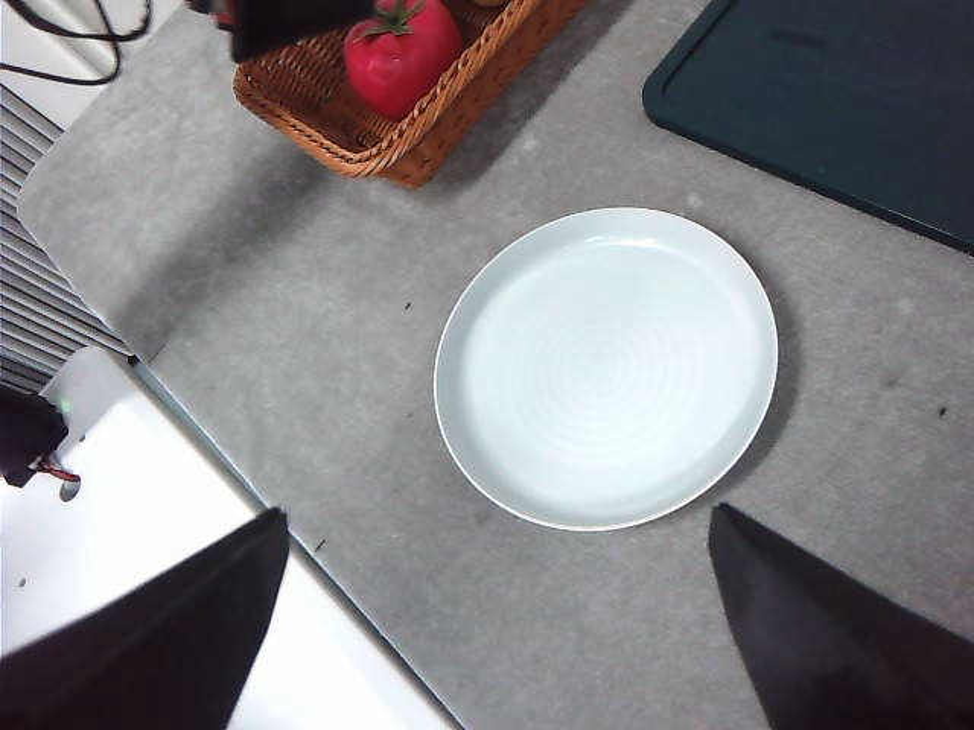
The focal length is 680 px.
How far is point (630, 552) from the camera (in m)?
0.337
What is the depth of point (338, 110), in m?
0.538
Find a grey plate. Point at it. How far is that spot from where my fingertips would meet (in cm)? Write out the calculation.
Where the fingertips would meet: pixel (504, 527), depth ≈ 12.3 cm
Grey plate: pixel (604, 365), depth ≈ 37.7 cm
Ahead = object depth − fingertip depth = 37.7 − 12.3 = 25.4 cm
Right of the fingertips ≈ 5.7 cm
Down from the fingertips ≈ -2.8 cm
Straight-line distance = √(ahead² + right² + down²) = √(25.4² + 5.7² + (-2.8)²) = 26.2 cm
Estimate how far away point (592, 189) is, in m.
0.429
